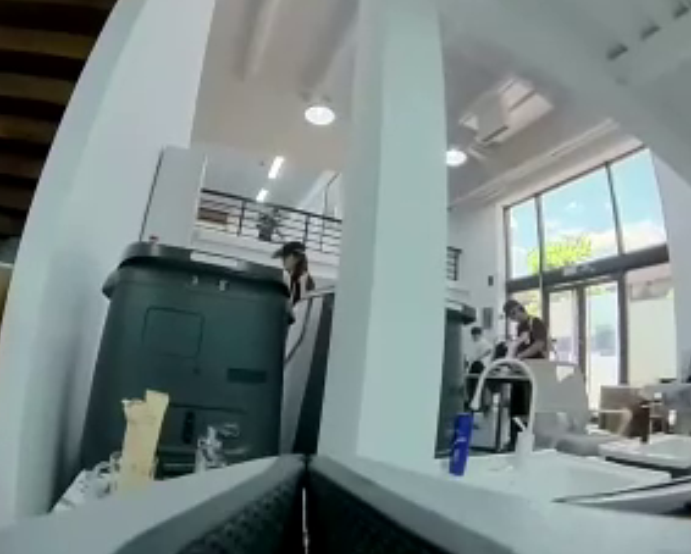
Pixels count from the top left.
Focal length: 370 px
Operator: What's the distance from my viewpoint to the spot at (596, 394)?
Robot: 5.107 m
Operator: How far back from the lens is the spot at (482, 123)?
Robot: 6.025 m
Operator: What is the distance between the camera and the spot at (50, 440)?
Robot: 0.848 m
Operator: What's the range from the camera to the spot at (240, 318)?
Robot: 1.022 m
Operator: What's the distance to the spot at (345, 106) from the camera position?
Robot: 6.081 m
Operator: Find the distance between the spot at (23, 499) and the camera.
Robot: 0.658 m
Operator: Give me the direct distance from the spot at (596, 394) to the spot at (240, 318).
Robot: 6.105 m
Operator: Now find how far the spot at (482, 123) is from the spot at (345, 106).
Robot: 2.376 m
